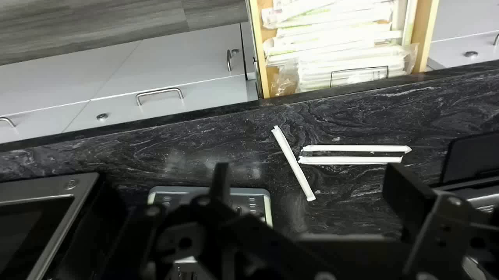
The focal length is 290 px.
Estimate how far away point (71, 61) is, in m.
1.156
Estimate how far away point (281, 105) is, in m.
0.558
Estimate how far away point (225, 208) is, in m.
0.112
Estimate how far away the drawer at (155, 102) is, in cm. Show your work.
Real span ≈ 41.5 cm
Endpoints: (77, 116), (245, 87)
Span in the image = √((245 − 77)² + (116 − 87)²) = 170 px
Distance from the camera = focal length × real span / span in the image = 290 × 41.5 / 170 = 70.8 cm
